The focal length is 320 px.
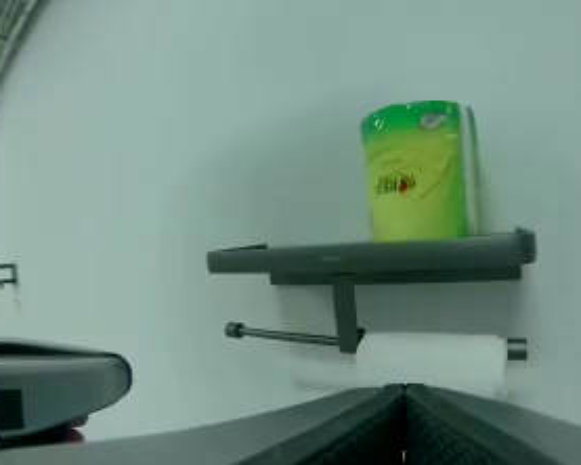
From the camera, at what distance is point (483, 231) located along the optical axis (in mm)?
248

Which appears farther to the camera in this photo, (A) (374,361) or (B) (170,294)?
(B) (170,294)

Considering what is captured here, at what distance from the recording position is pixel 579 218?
0.193 metres

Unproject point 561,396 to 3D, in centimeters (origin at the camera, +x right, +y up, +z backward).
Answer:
(23.8, -16.5, -20.6)

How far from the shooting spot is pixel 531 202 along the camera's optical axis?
220mm

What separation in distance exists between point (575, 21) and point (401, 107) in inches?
8.19

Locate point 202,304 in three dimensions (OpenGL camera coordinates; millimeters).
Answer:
(-133, -106, -490)

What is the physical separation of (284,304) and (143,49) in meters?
0.587

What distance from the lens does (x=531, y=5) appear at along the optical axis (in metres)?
0.202

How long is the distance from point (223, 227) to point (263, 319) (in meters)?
0.134

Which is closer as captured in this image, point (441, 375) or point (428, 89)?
point (441, 375)

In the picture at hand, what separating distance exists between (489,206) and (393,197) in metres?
0.108

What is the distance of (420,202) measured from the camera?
20.2 cm

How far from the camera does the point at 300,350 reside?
38.2 cm

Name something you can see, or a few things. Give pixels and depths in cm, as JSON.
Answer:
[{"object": "old roll", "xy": [435, 359], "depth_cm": 19.9}, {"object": "holder bar", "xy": [286, 336], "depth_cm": 29.7}]

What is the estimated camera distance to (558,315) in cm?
20.8

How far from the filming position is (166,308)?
552mm
